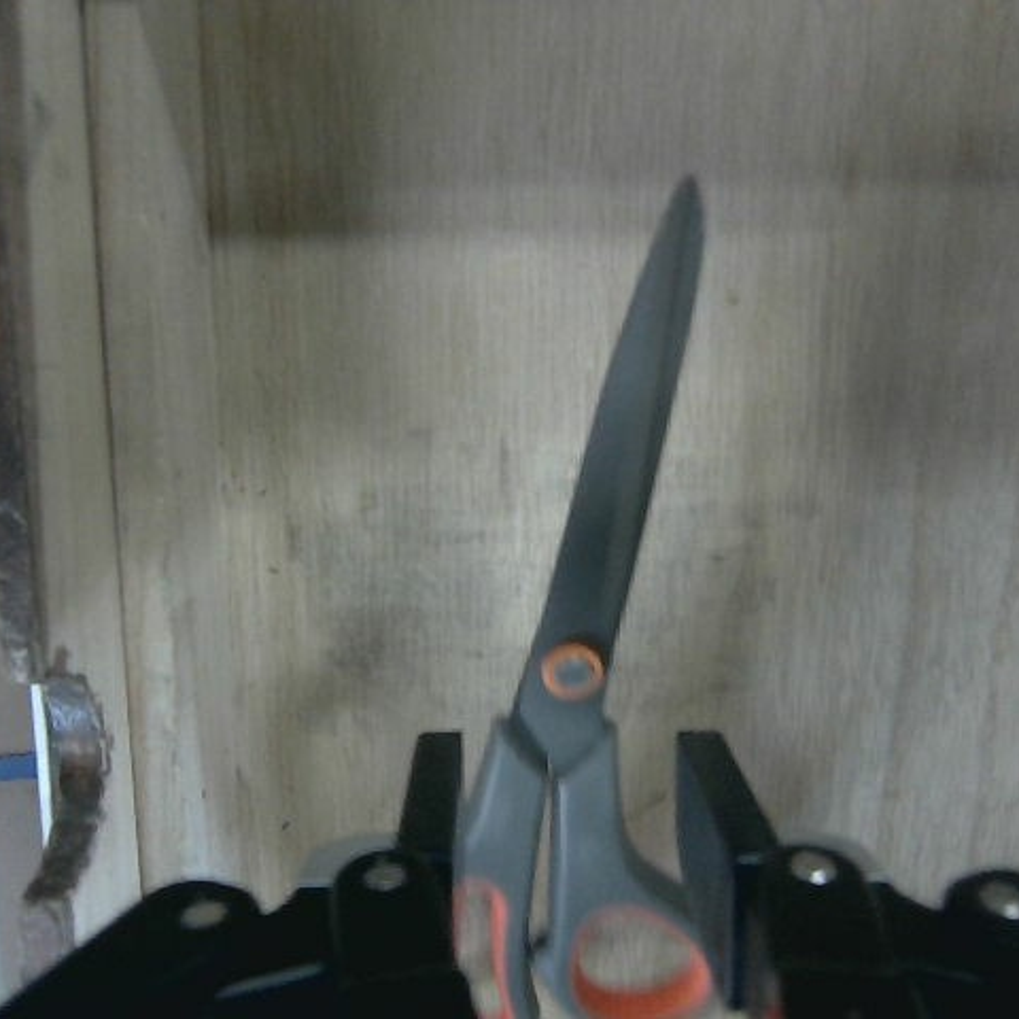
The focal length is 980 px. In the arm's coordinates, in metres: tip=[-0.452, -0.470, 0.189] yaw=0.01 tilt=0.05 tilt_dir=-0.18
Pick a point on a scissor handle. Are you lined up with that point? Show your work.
Scissor handle: at (606, 886)
Where the gripper would land: (556, 822)
Error right in the image ≈ 0.012 m
Error up in the image ≈ -0.022 m
Image right, in the arm's axes = (cos(yaw), sin(yaw)) = (cos(0.01), sin(0.01)) = (1.000, 0.010)
Image up, in the arm's axes = (-sin(yaw), cos(yaw)) = (-0.010, 1.000)
Move = error right × image right + error up × image up = 0.012 × (1.000, 0.010) + (-0.022) × (-0.010, 1.000) = (0.012, -0.022) m
Target = tip + move = (-0.452, -0.470) + (0.012, -0.022) = (-0.440, -0.492) m
Length of the move = √(0.012² + (-0.022)²) = 0.025 m
Lined up (within 0.02 m)? 0.025 ≥ 0.02, so no
